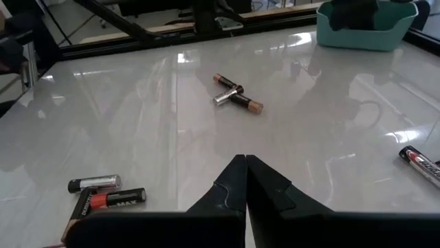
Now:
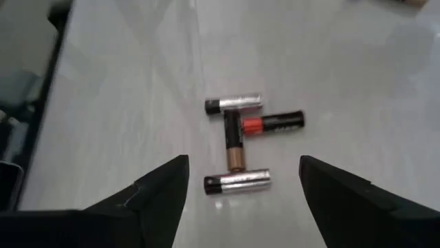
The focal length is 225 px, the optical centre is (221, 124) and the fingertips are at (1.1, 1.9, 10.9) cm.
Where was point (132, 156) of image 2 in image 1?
out of view
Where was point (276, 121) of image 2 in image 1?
[117, 197]
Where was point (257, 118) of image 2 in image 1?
[103, 195]
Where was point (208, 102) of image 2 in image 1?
[71, 183]
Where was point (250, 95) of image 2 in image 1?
[106, 176]
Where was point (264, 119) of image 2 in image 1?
[108, 195]
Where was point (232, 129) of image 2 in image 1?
[81, 204]
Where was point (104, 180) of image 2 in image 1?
out of view
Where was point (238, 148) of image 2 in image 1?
[77, 220]
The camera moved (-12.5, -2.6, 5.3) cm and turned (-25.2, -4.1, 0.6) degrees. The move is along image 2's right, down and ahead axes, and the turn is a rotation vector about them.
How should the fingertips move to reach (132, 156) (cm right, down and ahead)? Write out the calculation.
Same point in image 1: out of view, so can't triangulate
Estimated depth ≈ 19.6 cm
Right of the camera = (x - centre x) × depth / focal length = (132 - 221) × 19.6 / 225 = -7.8 cm
Down from the camera = (y - centre y) × depth / focal length = (156 - 124) × 19.6 / 225 = 2.8 cm
Offset = (right, down, depth) - fingertips = (-7.8, 2.8, 19.6) - (1.1, 1.9, 10.9) = (-8.9, 0.9, 8.7) cm
Would the fingertips close on that exact spot? no
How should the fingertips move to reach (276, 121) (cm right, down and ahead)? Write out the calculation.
Same point in image 1: (117, 197)
Lens distortion: small
Without the rotation = (117, 197) rotated by (25.2, 4.1, -0.6) degrees = (140, 96)
Parallax in x = 140 - 276 = -136 px
Pixels from centre = 140 - 221 = -81 px
Depth = (focal length × move right - pixels from centre × move ahead) / parallax = (225 × (-12.5) - (-81) × 5.3) / (-136) = (-2812.5 - (-429.3)) / (-136) = -2383.2 / (-136) = 17.5 cm
Right of the camera = (x - centre x) × depth / focal length = (276 - 221) × 17.5 / 225 = 4.3 cm
Down from the camera = (y - centre y) × depth / focal length = (121 - 124) × 17.5 / 225 = -0.2 cm
Offset = (right, down, depth) - fingertips = (4.3, -0.2, 17.5) - (1.1, 1.9, 10.9) = (3.2, -2.1, 6.6) cm
Would the fingertips close on that exact spot? no
